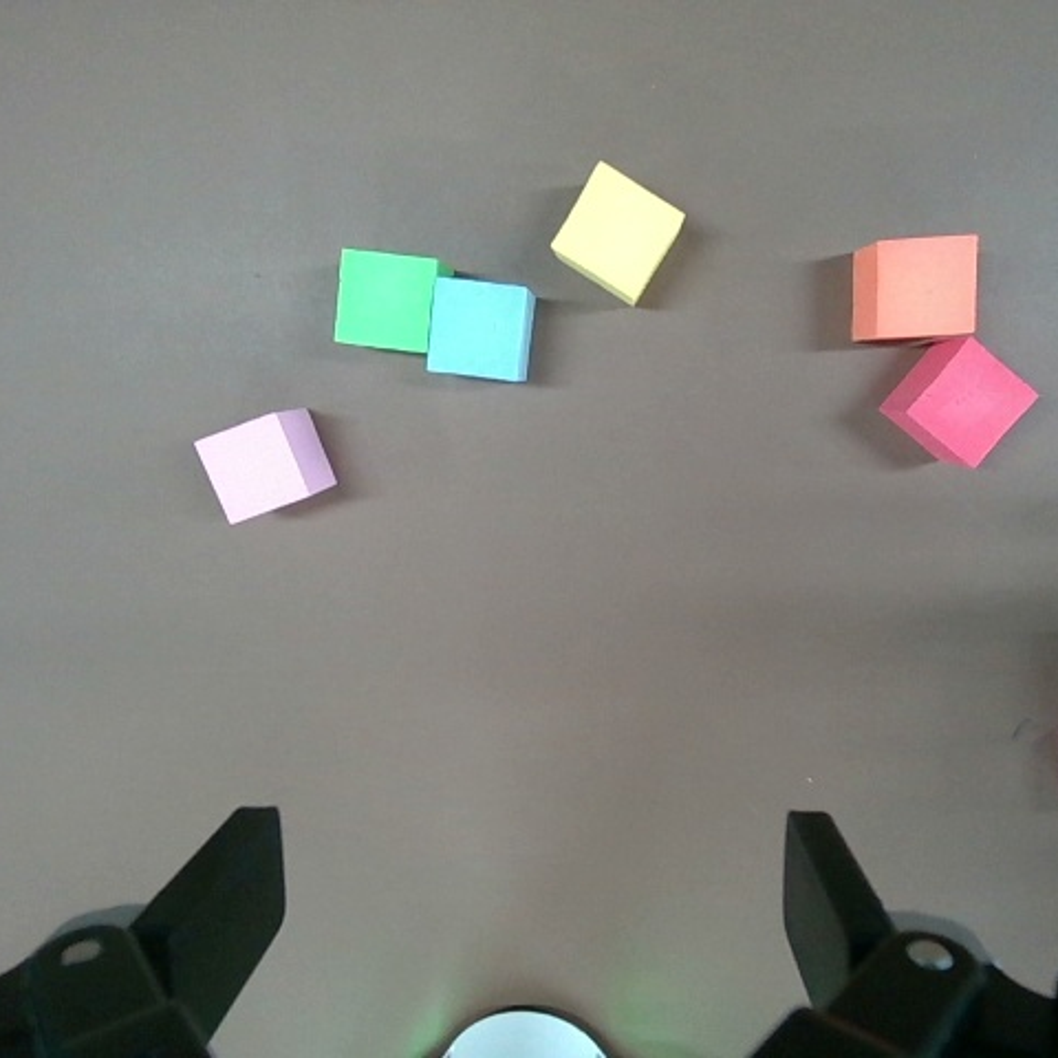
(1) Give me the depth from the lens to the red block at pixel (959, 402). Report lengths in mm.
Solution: Approximately 544 mm.
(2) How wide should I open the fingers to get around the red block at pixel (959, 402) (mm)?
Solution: Approximately 71 mm.
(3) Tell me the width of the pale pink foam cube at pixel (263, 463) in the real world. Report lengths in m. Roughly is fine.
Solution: Approximately 0.08 m.
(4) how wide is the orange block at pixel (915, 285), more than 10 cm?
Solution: No.
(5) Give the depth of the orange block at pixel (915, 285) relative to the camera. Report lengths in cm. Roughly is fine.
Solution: Approximately 53 cm.
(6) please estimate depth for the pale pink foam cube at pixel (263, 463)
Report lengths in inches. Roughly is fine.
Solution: Approximately 22 in.
